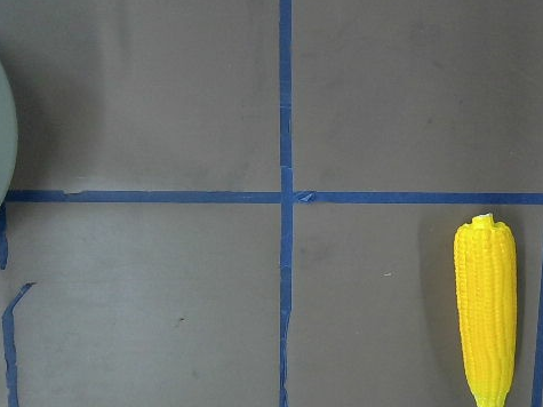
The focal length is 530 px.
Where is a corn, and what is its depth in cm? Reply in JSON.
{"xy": [484, 248], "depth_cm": 43.1}
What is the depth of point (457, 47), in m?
0.45
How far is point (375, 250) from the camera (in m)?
0.47
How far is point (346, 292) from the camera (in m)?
0.47
